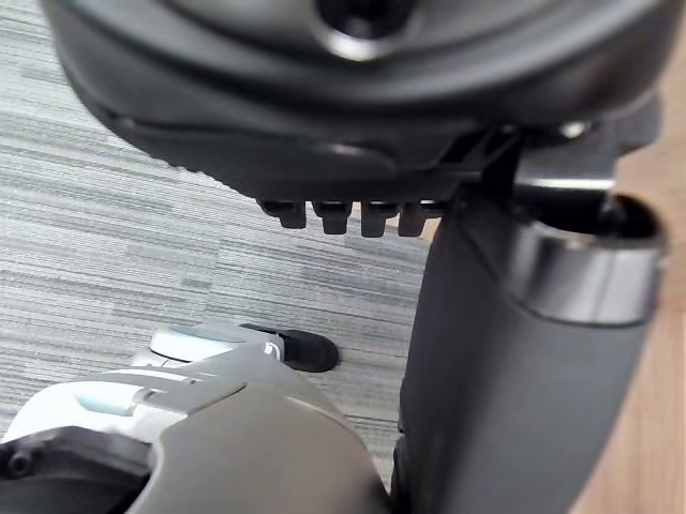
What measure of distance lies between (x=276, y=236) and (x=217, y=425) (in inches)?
22.12

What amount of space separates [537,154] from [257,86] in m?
0.039

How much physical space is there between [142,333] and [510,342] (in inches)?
25.05

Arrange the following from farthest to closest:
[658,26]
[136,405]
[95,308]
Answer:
[95,308] → [136,405] → [658,26]

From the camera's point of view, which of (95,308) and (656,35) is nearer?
(656,35)

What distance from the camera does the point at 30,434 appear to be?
0.066 m

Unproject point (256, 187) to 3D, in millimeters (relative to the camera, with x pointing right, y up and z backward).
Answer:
(-23, 20, -75)

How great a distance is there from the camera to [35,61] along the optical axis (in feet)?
1.899

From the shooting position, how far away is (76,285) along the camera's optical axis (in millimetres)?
533

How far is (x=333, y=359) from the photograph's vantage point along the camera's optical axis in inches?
23.23

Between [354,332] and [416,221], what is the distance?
50.7cm

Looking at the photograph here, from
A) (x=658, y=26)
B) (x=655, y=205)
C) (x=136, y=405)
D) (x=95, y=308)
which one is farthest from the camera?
(x=95, y=308)

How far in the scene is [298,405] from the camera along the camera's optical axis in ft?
0.328

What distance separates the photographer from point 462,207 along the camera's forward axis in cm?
5.5

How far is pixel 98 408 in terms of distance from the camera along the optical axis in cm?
7.4

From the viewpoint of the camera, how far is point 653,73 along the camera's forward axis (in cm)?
4.1

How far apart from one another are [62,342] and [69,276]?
0.108 metres

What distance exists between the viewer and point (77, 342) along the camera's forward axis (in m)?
0.521

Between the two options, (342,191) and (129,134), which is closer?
(129,134)

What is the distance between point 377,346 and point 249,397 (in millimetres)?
536

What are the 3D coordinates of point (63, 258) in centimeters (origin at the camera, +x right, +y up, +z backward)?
(-49.3, 2.2, -53.6)

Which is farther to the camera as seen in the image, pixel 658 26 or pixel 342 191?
pixel 342 191

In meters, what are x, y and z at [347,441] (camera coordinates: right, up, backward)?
(-0.002, -0.051, -0.096)
